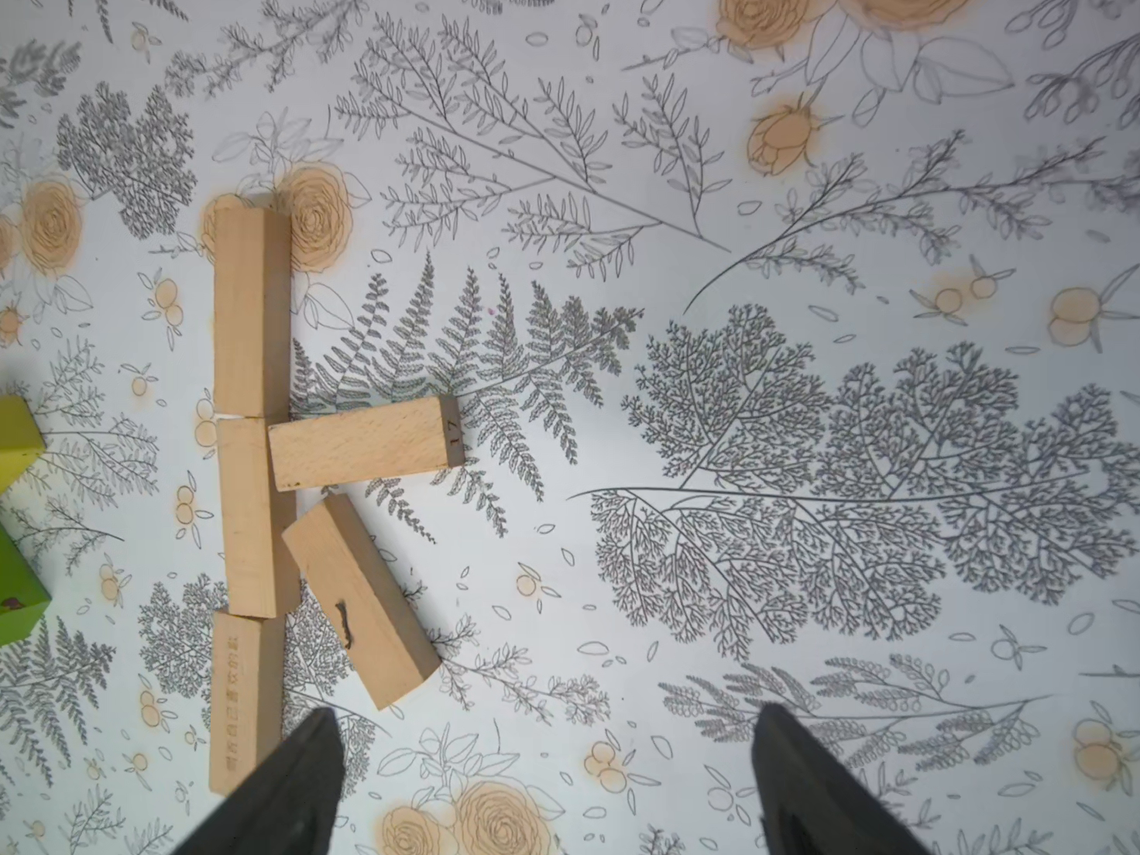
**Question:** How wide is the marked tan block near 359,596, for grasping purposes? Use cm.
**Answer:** around 3.0 centimetres

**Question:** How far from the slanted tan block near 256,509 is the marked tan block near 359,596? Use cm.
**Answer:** around 5.5 centimetres

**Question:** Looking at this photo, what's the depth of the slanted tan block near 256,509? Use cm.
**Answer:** around 21.0 centimetres

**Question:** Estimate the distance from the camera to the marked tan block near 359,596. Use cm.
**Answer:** around 20.0 centimetres

